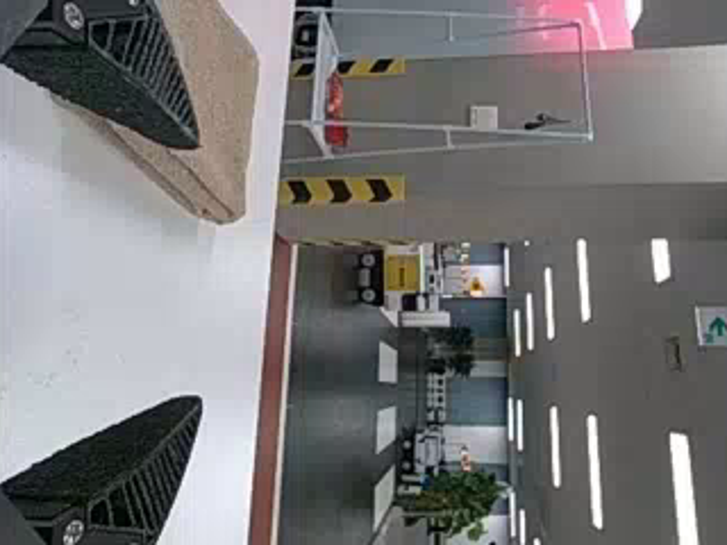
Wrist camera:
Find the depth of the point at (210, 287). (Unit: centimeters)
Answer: Maybe 46.8 cm.
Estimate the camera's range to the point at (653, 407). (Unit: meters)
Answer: Close to 4.021 m.
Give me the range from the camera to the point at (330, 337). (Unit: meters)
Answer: Depth: 4.380 m.
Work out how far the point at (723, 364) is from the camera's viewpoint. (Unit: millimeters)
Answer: The depth is 2924 mm.
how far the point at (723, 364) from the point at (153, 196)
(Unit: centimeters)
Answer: They're about 356.0 cm apart.
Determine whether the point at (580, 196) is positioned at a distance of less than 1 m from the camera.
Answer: no
